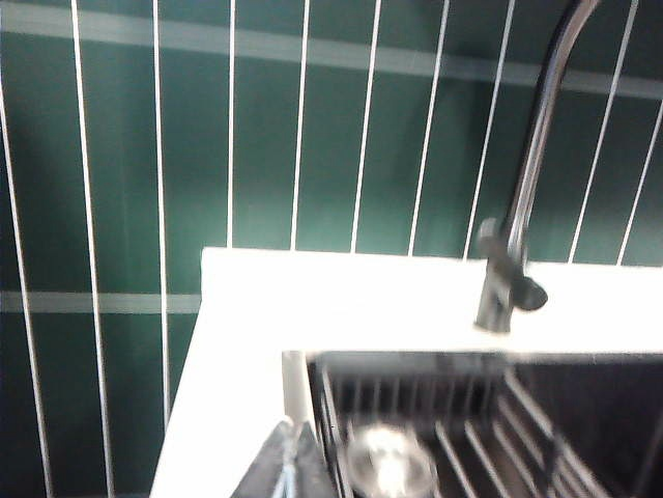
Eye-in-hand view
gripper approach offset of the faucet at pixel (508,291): 34.9 cm
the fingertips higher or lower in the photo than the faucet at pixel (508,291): lower
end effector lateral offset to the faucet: right: 18.2 cm
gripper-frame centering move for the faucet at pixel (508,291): right: 18.2 cm, down: 19.8 cm
